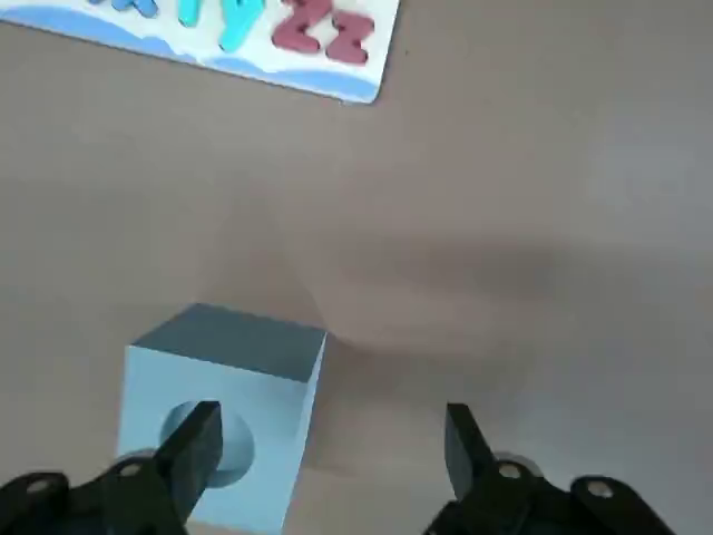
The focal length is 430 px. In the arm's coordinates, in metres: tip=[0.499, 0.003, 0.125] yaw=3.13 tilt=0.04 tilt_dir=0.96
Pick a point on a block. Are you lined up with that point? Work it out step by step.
Block: at (273, 435)
Spot straight below the gripper: (353, 320)
Gap right in the picture ≈ -0.036 m
Gap up in the picture ≈ -0.039 m
Picture right, in the arm's axes = (cos(yaw), sin(yaw)) = (cos(3.13), sin(3.13)) = (-1.000, 0.012)
Picture up, in the arm's axes = (-sin(yaw), cos(yaw)) = (-0.012, -1.000)
Move = gap right × picture right + gap up × picture up = -0.036 × (-1.000, 0.012) + (-0.039) × (-0.012, -1.000) = (0.036, 0.039) m
New position = tip + move = (0.499, 0.003) + (0.036, 0.039) = (0.535, 0.042) m
Distance to move = √(0.036² + 0.039²) = 0.053 m
Lined up (within 0.02 m)? 0.053 ≥ 0.02, so no
